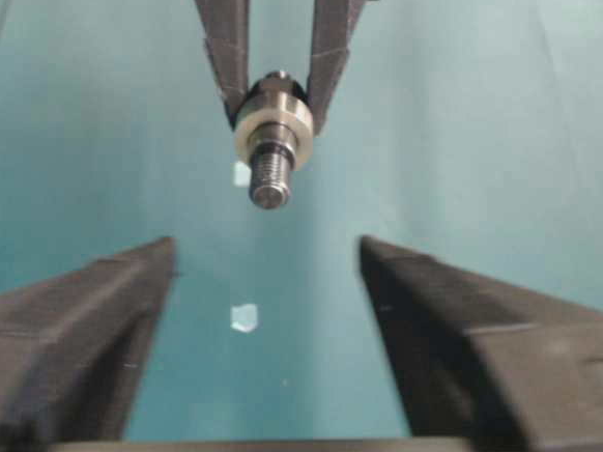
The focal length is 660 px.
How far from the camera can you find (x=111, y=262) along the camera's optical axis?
135 mm

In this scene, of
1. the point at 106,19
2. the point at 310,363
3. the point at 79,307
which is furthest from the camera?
the point at 106,19

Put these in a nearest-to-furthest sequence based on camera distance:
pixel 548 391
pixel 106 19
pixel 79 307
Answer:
pixel 548 391
pixel 79 307
pixel 106 19

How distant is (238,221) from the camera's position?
1.018 feet

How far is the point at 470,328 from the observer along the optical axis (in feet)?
0.325

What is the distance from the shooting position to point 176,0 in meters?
0.375

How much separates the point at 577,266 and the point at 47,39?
0.971ft

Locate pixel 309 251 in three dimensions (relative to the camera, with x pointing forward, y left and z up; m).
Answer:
(0.306, -0.004, -0.012)

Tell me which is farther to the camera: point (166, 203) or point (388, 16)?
point (388, 16)

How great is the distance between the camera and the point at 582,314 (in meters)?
0.104

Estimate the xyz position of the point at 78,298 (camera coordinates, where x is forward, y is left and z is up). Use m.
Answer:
(0.112, 0.038, -0.012)

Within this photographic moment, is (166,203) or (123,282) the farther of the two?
(166,203)

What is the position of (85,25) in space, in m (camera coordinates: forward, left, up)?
(0.359, 0.119, 0.111)

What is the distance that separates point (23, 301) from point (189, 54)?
26.7cm

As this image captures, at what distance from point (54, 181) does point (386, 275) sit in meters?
0.222

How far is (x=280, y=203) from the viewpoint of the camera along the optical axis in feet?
0.533

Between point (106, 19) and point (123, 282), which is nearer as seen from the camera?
point (123, 282)

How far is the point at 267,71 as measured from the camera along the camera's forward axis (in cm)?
35.5

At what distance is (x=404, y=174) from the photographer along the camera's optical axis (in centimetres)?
33.1

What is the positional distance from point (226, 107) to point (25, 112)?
192 mm

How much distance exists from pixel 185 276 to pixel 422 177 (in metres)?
0.127

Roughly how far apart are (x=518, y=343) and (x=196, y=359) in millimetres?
206

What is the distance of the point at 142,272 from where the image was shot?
0.445 ft
